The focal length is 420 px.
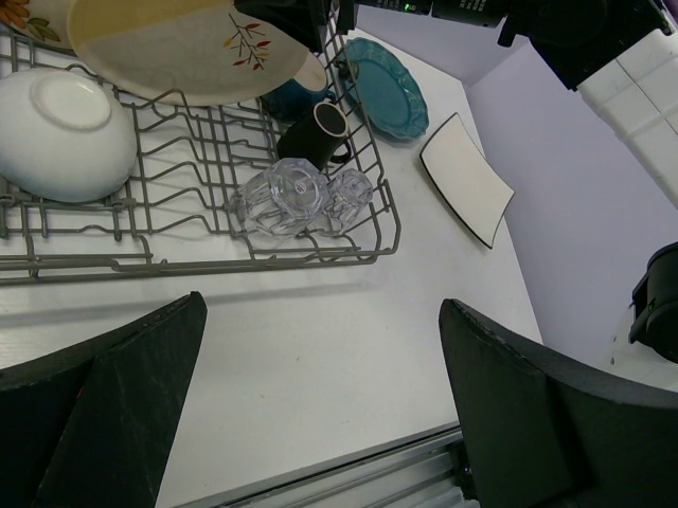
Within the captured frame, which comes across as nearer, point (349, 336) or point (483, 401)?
point (483, 401)

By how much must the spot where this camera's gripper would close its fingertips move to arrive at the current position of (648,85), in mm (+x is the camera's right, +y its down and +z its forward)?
(199, -124, 105)

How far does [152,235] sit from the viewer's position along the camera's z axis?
409 mm

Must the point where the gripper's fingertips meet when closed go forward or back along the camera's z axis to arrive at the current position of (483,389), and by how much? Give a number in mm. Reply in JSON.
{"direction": "back", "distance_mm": 43}

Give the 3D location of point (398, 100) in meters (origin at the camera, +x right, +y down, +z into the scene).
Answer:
(0.112, -0.287, 0.757)

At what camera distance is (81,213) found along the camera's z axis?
1.231 feet

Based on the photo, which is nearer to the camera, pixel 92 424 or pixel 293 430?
pixel 92 424

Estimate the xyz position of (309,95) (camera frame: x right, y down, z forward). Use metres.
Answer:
(-0.035, -0.203, 0.520)

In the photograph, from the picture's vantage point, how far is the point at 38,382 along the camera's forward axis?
7.2 cm

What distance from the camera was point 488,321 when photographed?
4.65 inches

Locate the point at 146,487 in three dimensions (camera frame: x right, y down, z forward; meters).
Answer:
(-0.050, 0.060, 0.107)

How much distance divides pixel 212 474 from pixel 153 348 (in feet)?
1.044

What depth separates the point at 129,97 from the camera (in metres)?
0.443

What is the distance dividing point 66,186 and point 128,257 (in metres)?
0.080

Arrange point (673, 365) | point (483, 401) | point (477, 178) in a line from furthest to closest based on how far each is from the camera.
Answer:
1. point (477, 178)
2. point (673, 365)
3. point (483, 401)

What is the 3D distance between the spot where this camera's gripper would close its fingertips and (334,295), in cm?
37.3

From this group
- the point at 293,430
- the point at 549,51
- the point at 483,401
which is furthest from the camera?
the point at 293,430

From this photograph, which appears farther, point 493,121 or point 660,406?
point 493,121

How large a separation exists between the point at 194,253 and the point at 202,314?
295mm

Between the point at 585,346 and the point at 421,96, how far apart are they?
0.565 metres

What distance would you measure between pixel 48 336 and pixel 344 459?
1.026ft

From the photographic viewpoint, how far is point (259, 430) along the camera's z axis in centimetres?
40.8

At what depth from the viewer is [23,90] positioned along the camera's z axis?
315mm

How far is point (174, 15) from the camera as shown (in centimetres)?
39.2

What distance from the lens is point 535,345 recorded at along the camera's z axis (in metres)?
0.100

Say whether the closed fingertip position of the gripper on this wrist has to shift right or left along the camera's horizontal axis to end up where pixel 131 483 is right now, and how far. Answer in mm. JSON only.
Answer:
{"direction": "left", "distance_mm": 44}

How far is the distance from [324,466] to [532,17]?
433 mm
